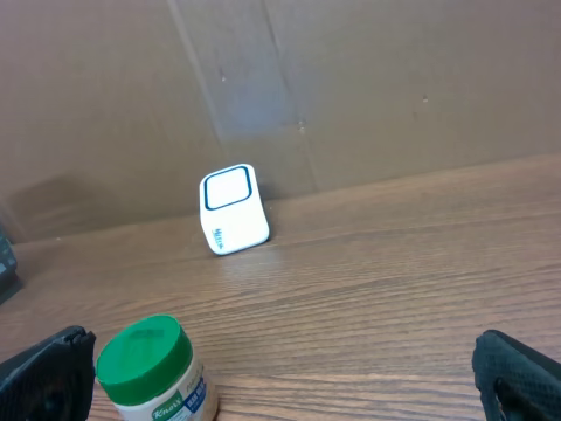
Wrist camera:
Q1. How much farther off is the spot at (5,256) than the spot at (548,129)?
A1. around 13 cm

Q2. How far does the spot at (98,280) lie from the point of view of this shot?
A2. around 61 cm

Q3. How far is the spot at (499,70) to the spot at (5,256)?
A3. around 82 cm

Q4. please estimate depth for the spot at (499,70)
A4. around 50 cm

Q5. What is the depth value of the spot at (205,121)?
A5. around 65 cm

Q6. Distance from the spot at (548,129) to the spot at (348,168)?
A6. around 29 cm

